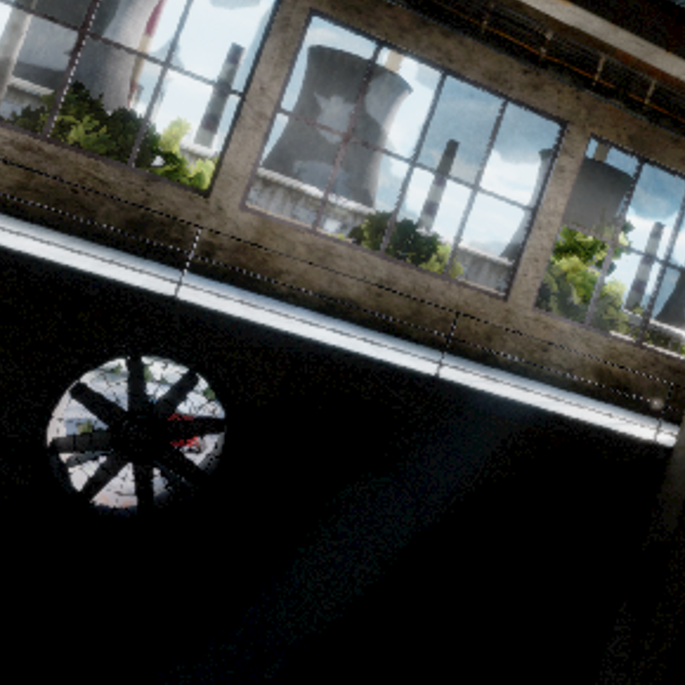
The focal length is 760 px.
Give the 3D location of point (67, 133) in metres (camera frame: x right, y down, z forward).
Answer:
(-7.80, -6.17, 22.87)

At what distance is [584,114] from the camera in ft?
32.2

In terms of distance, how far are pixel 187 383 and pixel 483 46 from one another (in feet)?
18.6

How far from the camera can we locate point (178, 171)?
1002 inches

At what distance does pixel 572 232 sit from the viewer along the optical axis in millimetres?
27772

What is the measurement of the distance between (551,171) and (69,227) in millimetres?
6062

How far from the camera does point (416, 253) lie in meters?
26.0

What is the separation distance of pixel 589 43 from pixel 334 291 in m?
4.87

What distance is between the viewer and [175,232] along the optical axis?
9.32 meters

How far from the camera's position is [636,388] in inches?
421

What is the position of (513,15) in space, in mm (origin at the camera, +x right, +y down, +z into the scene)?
(2232, -4324, 9325)

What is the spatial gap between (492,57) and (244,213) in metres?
3.81

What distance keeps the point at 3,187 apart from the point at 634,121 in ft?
26.2

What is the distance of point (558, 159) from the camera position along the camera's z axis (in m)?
9.87

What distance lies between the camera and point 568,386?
1050cm

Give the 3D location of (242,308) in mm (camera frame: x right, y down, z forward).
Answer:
(-956, -382, 7775)

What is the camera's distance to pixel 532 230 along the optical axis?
1002 centimetres
